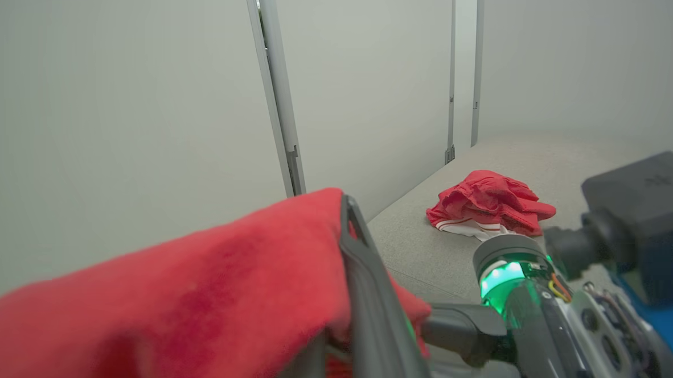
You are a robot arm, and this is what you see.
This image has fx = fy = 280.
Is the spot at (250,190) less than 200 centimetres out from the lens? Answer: yes
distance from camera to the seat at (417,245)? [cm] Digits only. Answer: 52.5
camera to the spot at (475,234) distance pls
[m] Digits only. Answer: 0.500
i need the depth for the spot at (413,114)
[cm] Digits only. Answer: 121.9
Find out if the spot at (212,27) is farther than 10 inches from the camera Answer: yes
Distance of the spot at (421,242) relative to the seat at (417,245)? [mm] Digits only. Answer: 11
